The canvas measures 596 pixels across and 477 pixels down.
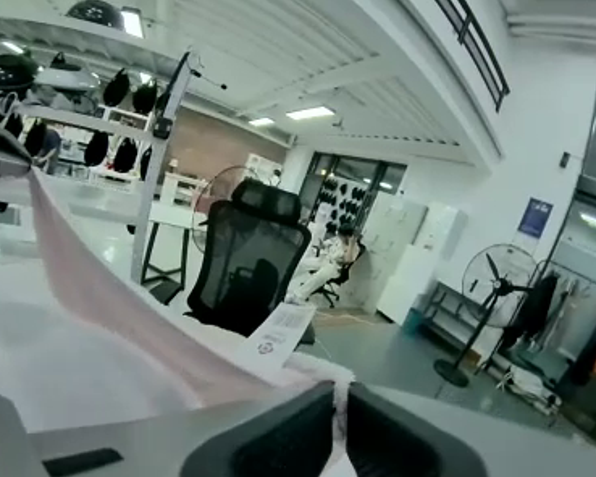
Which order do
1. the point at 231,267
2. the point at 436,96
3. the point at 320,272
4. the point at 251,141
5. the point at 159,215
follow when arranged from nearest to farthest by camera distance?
the point at 231,267
the point at 436,96
the point at 159,215
the point at 320,272
the point at 251,141

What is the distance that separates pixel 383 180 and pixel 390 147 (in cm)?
67.5

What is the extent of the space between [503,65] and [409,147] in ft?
6.41

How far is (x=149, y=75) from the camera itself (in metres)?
1.45

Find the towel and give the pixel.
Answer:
[112, 296]

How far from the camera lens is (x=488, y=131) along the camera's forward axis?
2.20 metres

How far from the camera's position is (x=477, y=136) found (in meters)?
2.16

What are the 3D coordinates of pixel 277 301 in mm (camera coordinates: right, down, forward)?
(-110, 313, 1201)

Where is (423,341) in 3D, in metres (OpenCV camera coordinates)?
(1.495, 1.235, 2.500)

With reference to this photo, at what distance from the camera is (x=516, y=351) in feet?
6.48

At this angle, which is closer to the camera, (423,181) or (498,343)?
(498,343)

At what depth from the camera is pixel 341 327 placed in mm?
2441

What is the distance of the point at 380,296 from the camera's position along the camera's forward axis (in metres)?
3.17

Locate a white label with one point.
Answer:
[278, 333]

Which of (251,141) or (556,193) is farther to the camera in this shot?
(251,141)

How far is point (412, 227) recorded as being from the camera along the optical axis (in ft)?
9.90

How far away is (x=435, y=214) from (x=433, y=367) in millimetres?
1902

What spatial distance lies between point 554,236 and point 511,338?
4.228ft

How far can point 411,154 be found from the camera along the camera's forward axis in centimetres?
368.6
